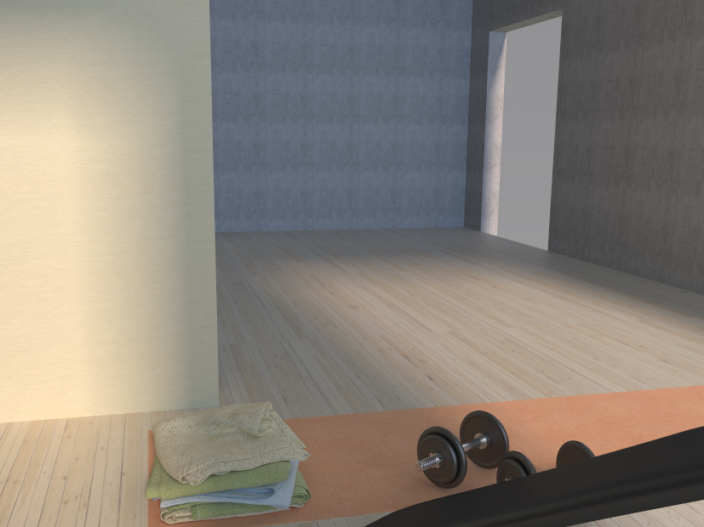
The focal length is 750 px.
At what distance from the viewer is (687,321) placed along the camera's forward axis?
13.6 feet

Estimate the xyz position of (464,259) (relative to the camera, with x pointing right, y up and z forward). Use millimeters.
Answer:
(921, 30, 6213)

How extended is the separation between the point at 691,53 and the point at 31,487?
4644mm

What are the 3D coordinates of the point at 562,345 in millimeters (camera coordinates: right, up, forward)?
(1010, -395, 3635)

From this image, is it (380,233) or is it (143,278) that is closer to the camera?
(143,278)

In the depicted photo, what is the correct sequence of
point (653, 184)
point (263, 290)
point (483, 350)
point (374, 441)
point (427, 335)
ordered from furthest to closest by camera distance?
1. point (653, 184)
2. point (263, 290)
3. point (427, 335)
4. point (483, 350)
5. point (374, 441)

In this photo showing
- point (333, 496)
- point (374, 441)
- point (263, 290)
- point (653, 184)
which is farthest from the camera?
point (653, 184)

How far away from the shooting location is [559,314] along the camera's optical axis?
14.1 ft

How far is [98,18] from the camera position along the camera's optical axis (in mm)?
2438

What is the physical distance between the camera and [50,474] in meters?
2.17

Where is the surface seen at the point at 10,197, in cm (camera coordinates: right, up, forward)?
(-111, 22, 246)

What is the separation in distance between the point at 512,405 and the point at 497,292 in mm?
2133

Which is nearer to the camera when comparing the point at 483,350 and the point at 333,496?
the point at 333,496

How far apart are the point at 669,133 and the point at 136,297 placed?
3983 millimetres

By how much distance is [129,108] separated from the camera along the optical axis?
251 cm

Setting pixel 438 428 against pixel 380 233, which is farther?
pixel 380 233

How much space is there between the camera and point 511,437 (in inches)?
98.0

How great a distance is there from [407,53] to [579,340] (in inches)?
201

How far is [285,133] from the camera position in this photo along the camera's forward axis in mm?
7893

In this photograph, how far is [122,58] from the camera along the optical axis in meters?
2.48

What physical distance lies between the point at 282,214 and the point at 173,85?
5.49 m

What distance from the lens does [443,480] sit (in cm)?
207

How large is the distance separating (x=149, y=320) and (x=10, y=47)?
986mm
